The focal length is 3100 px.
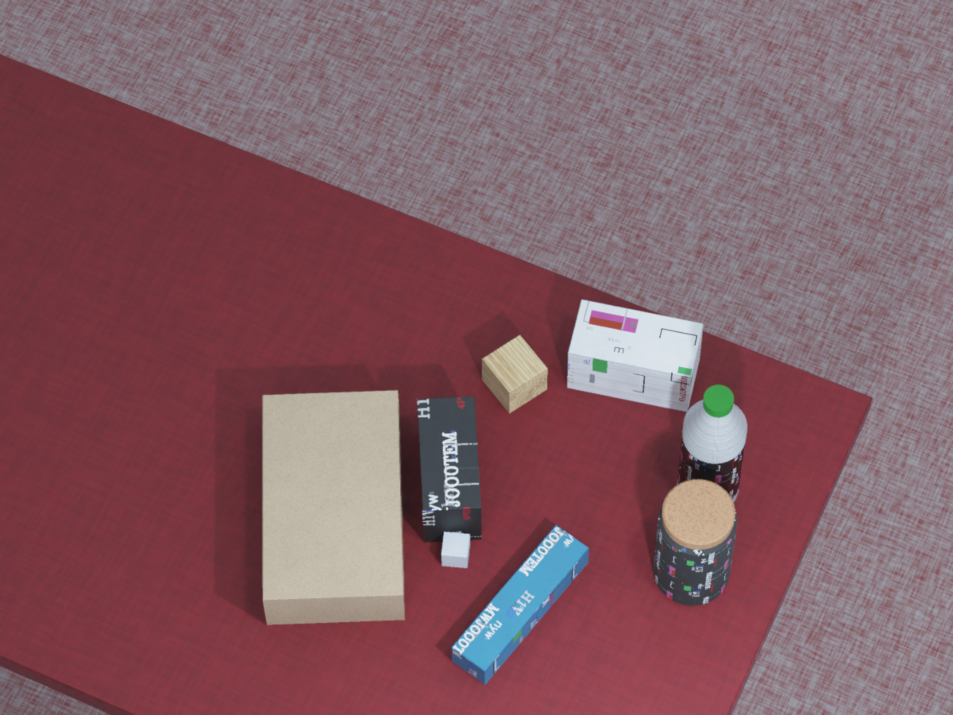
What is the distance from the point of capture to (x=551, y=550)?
317.3 centimetres

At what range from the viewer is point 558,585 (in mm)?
3158

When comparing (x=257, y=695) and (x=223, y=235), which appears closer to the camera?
(x=257, y=695)

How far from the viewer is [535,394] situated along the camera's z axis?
3.294 m

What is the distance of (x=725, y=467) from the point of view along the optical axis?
3139 mm

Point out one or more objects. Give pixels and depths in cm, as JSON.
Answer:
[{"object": "box", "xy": [520, 604], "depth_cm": 314.4}, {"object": "bottle", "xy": [714, 441], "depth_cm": 310.0}]

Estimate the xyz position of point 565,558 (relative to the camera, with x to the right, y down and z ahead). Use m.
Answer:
(0.091, 0.206, 3.168)

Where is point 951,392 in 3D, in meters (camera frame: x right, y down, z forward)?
(0.663, 0.049, 4.319)

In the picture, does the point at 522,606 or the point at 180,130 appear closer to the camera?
the point at 522,606

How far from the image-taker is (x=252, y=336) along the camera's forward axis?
10.953 feet

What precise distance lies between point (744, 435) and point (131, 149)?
2.620 feet

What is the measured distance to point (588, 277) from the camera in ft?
14.482

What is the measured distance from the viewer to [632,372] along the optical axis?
324.1 centimetres

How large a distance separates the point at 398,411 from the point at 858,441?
48.29 inches

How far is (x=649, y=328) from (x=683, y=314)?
1144mm

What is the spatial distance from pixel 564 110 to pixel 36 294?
136.3cm

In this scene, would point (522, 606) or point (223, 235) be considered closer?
point (522, 606)

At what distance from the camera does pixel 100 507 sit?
10.640ft
